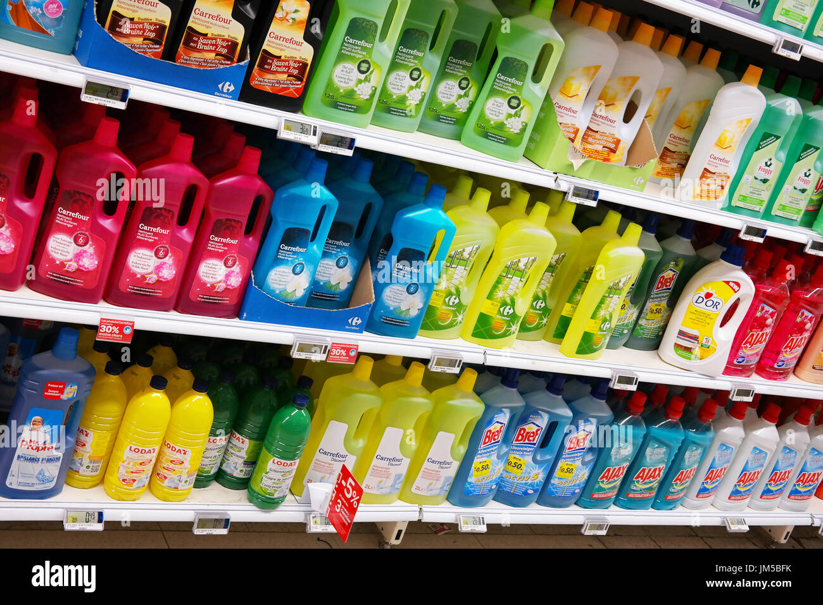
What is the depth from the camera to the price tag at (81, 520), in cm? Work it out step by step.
Edges: (63, 520), (104, 520)
Actual size parallel to the image plane: about 10.5 cm
Size in pixels = 104 - 63 = 41 px
Focal length: about 780 px
Distance = focal length * actual size / size in pixels = 780 * 10.5 / 41 = 199.8 cm
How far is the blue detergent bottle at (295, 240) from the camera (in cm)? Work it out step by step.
Edges: (320, 158), (274, 297)
Actual size parallel to the image plane: about 36.5 cm
Size in pixels = sqrt((320 - 274)^2 + (297 - 158)^2) = 146 px
Distance = focal length * actual size / size in pixels = 780 * 36.5 / 146 = 195.0 cm
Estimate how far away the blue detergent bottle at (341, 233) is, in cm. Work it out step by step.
Edges: (363, 158), (333, 309)
Actual size parallel to the image plane: about 41.0 cm
Size in pixels = sqrt((363 - 333)^2 + (309 - 158)^2) = 154 px
Distance = focal length * actual size / size in pixels = 780 * 41.0 / 154 = 207.7 cm
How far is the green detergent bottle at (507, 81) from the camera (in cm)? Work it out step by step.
Edges: (547, 0), (486, 155)
Actual size parallel to the image plane: about 44.7 cm
Size in pixels = sqrt((547 - 486)^2 + (155 - 0)^2) = 167 px
Distance = focal length * actual size / size in pixels = 780 * 44.7 / 167 = 208.8 cm
